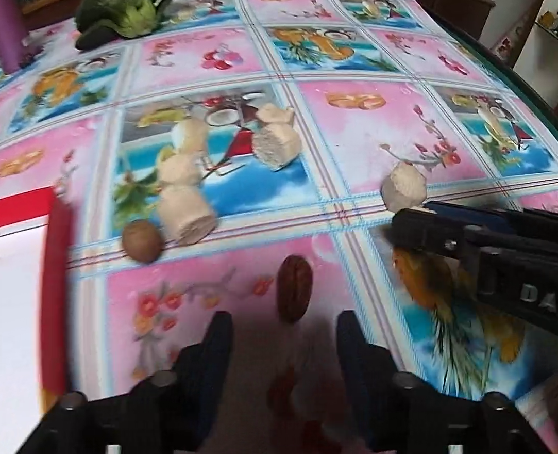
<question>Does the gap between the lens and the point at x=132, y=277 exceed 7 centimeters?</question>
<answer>Yes</answer>
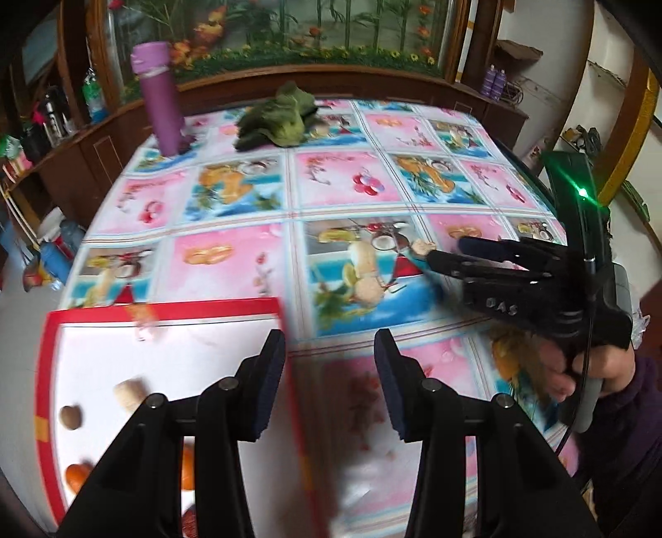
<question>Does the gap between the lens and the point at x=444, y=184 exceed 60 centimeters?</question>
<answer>No</answer>
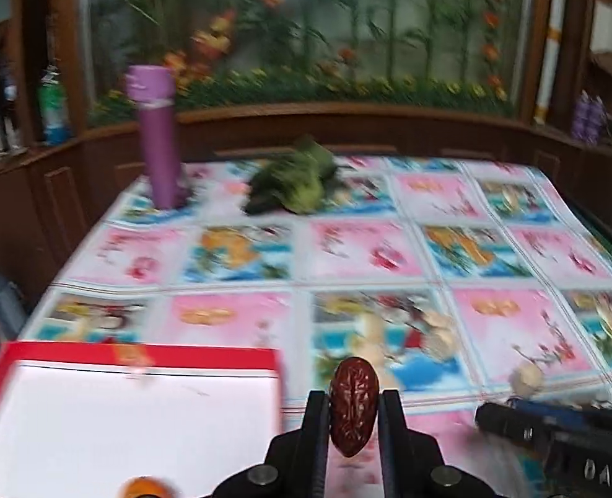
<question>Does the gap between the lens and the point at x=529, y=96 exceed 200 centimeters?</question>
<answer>No</answer>
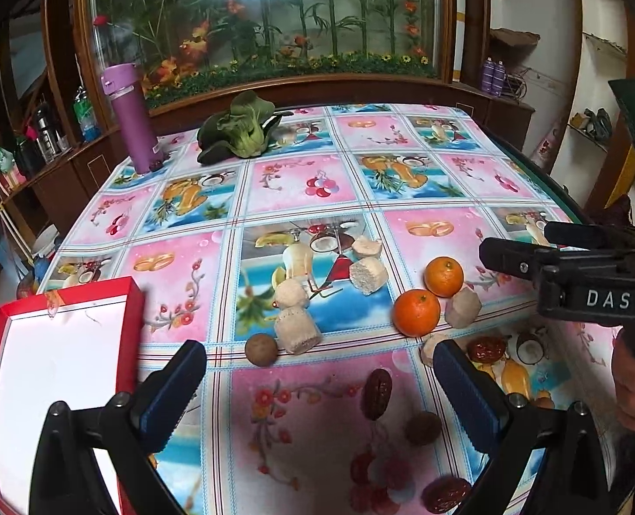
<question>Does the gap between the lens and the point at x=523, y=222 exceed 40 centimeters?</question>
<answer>No</answer>
